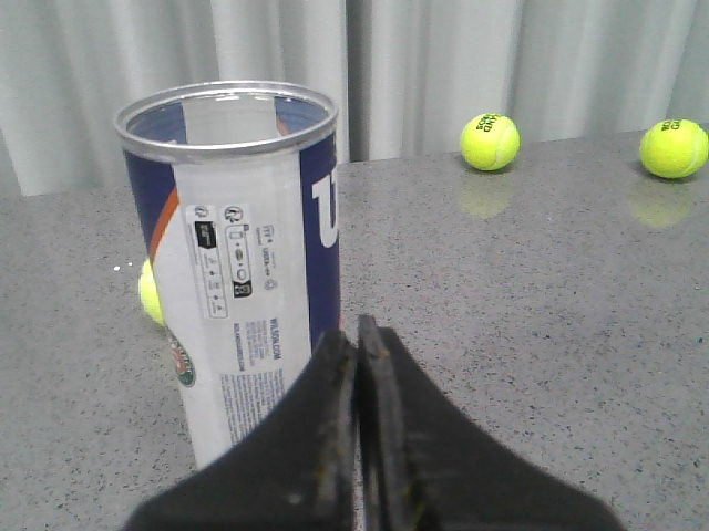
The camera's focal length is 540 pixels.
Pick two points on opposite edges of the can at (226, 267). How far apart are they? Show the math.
Real size ≈ 6.7 cm
Edge pixels: (157, 285), (336, 241)
Apparent size = √((336 - 157)² + (285 - 241)²) = 184 px
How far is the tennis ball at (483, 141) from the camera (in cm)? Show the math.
Real size ≈ 6.7 cm
Edge pixels: (460, 141), (520, 141)
Apparent size = 520 - 460 = 60 px
Depth = focal length × real size / apparent size = 540 × 6.7 / 60 = 60.3 cm
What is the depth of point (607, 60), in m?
0.738
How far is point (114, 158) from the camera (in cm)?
62.4
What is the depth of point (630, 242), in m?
0.505
